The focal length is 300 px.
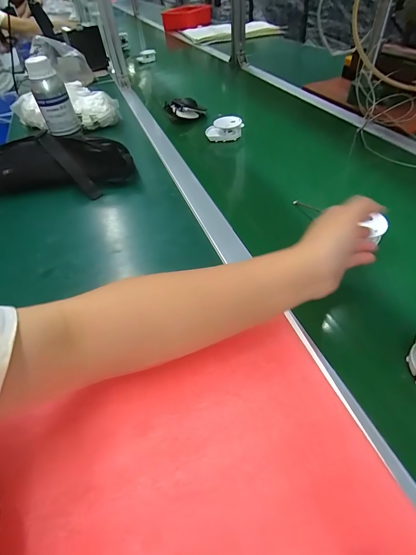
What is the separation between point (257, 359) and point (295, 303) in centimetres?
6.6

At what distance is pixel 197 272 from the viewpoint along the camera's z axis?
0.910 ft

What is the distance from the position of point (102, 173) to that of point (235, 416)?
1.680ft

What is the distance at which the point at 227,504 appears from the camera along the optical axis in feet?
0.75

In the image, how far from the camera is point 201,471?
246mm

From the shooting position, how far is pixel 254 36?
1348 millimetres

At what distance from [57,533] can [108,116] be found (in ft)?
2.64

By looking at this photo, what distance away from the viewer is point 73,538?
0.753ft

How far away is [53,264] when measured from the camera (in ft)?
1.48

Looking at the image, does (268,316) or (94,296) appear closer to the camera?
(94,296)

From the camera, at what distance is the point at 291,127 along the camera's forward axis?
34.76 inches

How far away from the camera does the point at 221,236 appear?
1.730 feet

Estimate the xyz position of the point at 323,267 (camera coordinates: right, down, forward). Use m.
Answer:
(0.103, -0.009, 0.270)

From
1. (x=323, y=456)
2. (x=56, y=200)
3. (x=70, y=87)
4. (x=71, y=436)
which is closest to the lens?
(x=323, y=456)

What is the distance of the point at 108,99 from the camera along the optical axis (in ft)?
2.50

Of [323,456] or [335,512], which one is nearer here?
[335,512]

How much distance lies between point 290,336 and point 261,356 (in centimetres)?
3.5

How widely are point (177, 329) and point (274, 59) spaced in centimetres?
169.9

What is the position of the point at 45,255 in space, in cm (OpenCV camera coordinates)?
(-25.4, -3.4, 46.7)

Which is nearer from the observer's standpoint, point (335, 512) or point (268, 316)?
point (335, 512)

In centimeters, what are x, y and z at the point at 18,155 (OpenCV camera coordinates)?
(-37.3, -24.1, 57.9)

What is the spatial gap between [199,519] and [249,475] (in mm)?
46

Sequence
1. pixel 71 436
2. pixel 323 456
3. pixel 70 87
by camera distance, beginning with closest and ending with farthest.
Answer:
1. pixel 323 456
2. pixel 71 436
3. pixel 70 87
